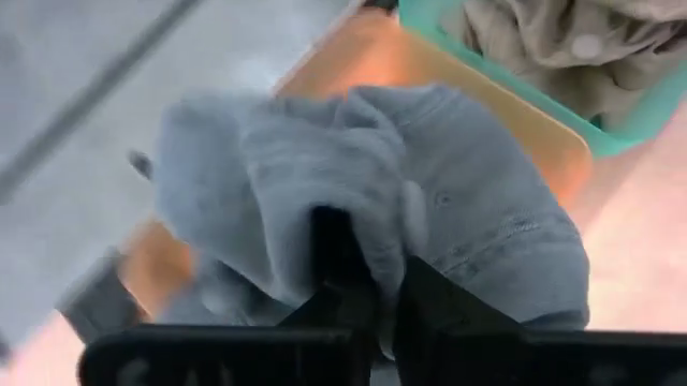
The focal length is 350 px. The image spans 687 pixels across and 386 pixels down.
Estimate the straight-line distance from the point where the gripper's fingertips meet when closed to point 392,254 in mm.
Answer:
20

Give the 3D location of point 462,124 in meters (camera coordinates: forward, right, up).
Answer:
(0.120, 0.040, 0.025)

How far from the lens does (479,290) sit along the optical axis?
0.10m

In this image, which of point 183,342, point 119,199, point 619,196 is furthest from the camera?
point 119,199

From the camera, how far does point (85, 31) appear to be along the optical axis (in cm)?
161.9

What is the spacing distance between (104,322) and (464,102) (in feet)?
0.97

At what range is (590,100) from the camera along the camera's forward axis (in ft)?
0.81

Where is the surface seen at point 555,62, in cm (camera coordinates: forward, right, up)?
(23.4, 14.2, 9.1)

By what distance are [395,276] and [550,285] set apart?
0.05 m

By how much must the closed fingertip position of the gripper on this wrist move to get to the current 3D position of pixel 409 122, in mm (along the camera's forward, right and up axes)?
(11, 12, 45)

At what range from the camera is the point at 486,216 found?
0.358 feet

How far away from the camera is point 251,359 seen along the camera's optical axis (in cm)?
3.5

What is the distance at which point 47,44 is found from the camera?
5.341ft

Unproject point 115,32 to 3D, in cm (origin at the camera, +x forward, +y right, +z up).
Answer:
(158.7, -106.8, 75.5)

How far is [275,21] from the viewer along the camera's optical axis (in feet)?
4.79

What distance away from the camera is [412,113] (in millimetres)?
122

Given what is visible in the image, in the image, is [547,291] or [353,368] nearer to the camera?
[353,368]

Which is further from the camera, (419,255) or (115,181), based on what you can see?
(115,181)

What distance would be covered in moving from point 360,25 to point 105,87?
165.1cm

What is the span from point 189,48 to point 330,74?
58.44 inches

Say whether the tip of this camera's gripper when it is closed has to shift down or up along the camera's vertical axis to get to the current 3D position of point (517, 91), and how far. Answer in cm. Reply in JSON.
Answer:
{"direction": "up", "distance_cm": 8.8}

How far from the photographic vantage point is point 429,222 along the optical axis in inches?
4.32

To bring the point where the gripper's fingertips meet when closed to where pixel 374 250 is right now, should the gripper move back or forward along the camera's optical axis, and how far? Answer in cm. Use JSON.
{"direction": "back", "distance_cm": 2.1}

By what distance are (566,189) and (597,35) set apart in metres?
0.10

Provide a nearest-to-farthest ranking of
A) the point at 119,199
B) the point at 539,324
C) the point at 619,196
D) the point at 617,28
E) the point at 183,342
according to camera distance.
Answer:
the point at 183,342 < the point at 539,324 < the point at 617,28 < the point at 619,196 < the point at 119,199

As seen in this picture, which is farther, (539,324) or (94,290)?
(94,290)

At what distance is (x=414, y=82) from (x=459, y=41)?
0.05 meters
